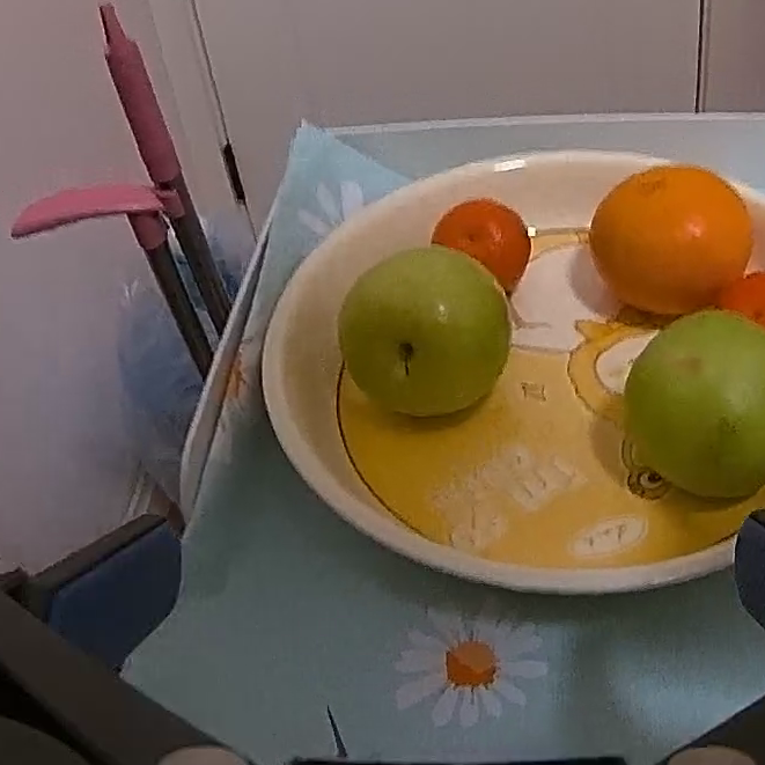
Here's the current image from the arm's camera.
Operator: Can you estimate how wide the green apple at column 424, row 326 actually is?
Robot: 5.2cm
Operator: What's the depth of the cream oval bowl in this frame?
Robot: 25.7cm
